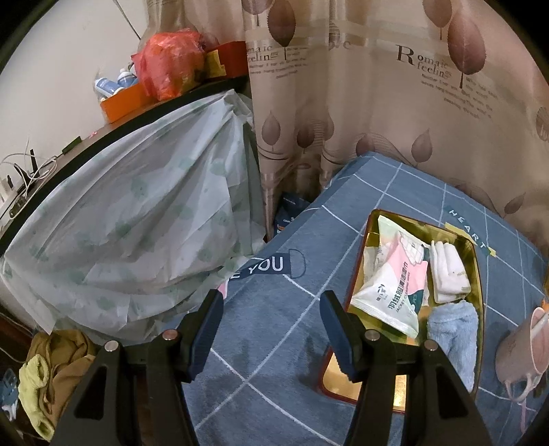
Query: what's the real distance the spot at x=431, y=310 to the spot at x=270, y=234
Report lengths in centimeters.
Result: 65.0 cm.
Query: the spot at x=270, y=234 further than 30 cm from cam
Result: Yep.
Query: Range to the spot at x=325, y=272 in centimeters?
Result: 26.2 cm.
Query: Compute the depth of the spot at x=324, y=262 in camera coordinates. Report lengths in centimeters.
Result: 27.1 cm.
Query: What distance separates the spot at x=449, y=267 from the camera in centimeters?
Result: 21.0 cm.
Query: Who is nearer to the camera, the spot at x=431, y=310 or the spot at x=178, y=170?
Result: The spot at x=431, y=310.
